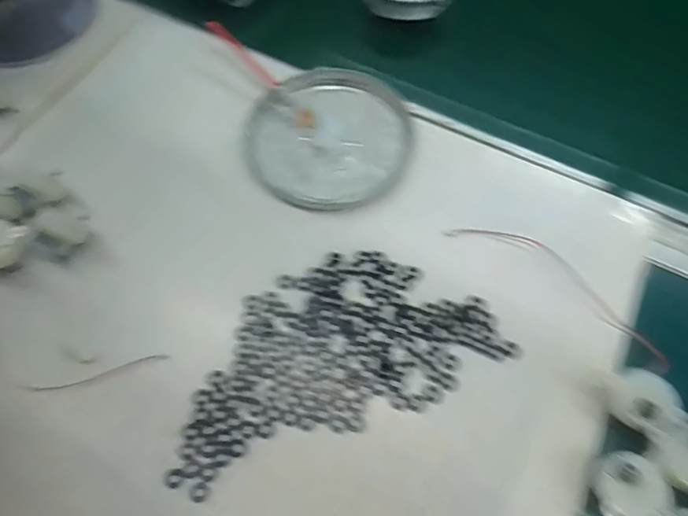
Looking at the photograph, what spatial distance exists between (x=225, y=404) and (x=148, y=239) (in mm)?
321

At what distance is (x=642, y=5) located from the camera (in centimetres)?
79.2

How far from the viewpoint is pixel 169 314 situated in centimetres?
58.7

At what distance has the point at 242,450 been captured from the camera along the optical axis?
27.1 cm

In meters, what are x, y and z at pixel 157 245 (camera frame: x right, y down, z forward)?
(-0.220, -0.014, 0.547)

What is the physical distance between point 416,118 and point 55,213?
0.895ft

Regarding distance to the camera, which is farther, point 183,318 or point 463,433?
point 183,318

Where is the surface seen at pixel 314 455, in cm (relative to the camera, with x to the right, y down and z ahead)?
(-1.7, 11.5, 27.1)

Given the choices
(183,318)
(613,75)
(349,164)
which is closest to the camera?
(349,164)

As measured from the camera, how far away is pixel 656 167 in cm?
86.2

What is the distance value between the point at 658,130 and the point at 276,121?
31.58 inches

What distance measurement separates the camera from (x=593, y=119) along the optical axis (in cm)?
88.2

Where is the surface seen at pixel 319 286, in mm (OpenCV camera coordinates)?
(-16, 20, 317)

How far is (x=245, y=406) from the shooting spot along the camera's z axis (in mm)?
282

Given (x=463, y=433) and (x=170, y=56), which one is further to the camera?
(x=170, y=56)

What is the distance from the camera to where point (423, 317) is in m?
0.31

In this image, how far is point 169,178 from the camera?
0.51 metres

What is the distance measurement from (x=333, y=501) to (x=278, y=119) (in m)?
0.28

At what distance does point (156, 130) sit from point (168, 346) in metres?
0.27

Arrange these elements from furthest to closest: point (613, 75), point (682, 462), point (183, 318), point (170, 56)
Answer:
point (613, 75) → point (183, 318) → point (170, 56) → point (682, 462)

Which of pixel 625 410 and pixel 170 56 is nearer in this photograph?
pixel 625 410

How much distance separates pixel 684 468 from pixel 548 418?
0.07 m

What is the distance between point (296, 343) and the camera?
11.78 inches
